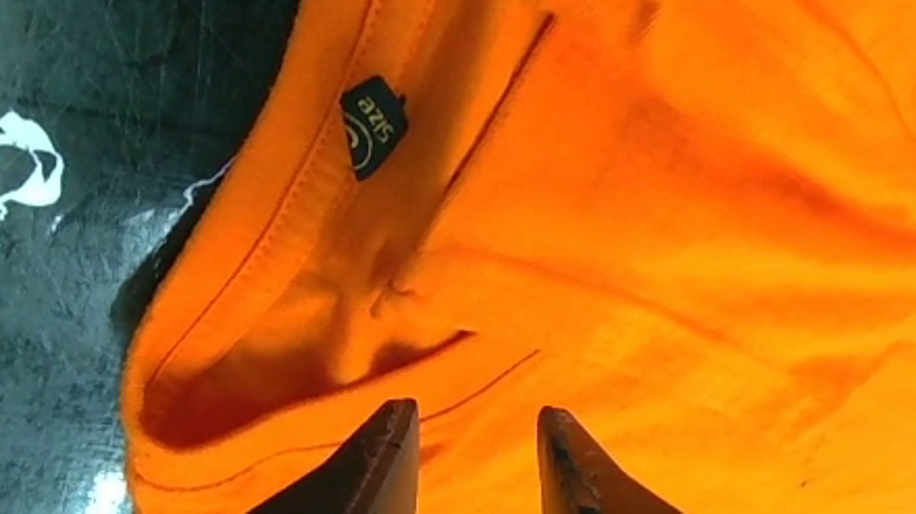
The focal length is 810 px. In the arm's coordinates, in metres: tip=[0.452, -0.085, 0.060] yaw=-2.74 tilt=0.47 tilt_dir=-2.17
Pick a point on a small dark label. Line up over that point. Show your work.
Small dark label: pixel (371, 109)
Going straight down, the gripper lands at: (414, 311)
Error right in the image: about -0.006 m
Error up in the image: about 0.046 m
Image right, in the arm's axes = (cos(yaw), sin(yaw)) = (cos(-2.74), sin(-2.74)) = (-0.920, -0.391)
Image up, in the arm's axes = (-sin(yaw), cos(yaw)) = (0.391, -0.920)
Move = error right * image right + error up * image up = -0.006 * (-0.920, -0.391) + 0.046 * (0.391, -0.920) = (0.024, -0.040) m
Goal = tip + move = (0.452, -0.085) + (0.024, -0.040) = (0.476, -0.125) m
Distance to move = sqrt(0.024^2 + (-0.040)^2) = 0.047 m
Lined up to begin with (within 0.02 m)? 0.047 >= 0.02, so no
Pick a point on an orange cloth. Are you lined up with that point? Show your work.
Orange cloth: pixel (765, 182)
Going straight down, the gripper lands at: (414, 311)
Error right in the image: about 0.086 m
Error up in the image: about 0.018 m
Image right, in the arm's axes = (cos(yaw), sin(yaw)) = (cos(-2.74), sin(-2.74)) = (-0.920, -0.391)
Image up, in the arm's axes = (-sin(yaw), cos(yaw)) = (0.391, -0.920)
Move = error right * image right + error up * image up = 0.086 * (-0.920, -0.391) + 0.018 * (0.391, -0.920) = (-0.072, -0.050) m
Goal = tip + move = (0.452, -0.085) + (-0.072, -0.050) = (0.380, -0.135) m
Distance to move = sqrt((-0.072)^2 + (-0.050)^2) = 0.088 m
Lined up (within 0.02 m)? 0.088 >= 0.02, so no
